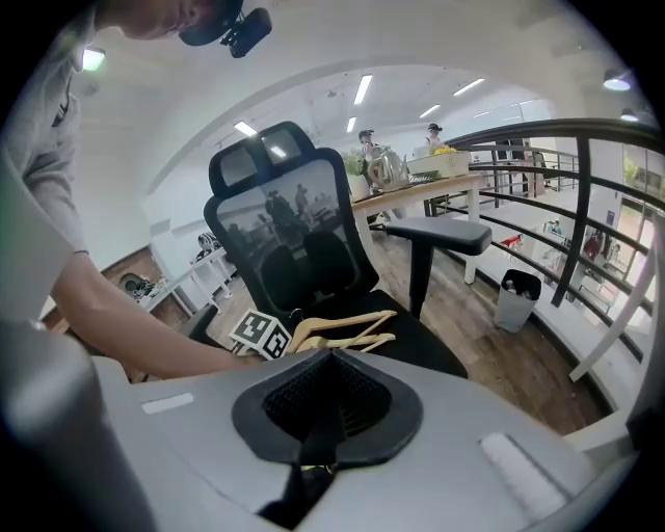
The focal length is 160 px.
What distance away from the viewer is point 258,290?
1.726 feet

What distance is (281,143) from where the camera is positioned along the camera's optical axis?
0.422m

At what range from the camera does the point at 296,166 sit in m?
0.471

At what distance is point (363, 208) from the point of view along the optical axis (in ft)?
2.313

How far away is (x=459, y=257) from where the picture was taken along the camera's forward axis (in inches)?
46.90

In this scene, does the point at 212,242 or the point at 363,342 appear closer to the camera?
the point at 363,342

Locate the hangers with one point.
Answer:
(343,330)

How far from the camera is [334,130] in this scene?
4.441 meters

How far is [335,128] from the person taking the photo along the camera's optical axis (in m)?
4.402

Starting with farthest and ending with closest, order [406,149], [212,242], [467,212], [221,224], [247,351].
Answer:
1. [406,149]
2. [212,242]
3. [467,212]
4. [221,224]
5. [247,351]

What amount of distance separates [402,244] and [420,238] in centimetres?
175.7

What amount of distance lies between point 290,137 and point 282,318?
0.638 meters

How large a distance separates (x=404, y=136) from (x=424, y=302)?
20.914 ft

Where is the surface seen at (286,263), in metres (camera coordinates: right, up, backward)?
(-0.169, 0.026, -0.536)

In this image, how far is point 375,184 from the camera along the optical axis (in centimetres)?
78.7

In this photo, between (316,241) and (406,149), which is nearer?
(316,241)

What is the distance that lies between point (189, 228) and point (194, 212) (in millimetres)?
349

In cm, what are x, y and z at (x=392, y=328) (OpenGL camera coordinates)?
(16.9, -17.1, -43.5)
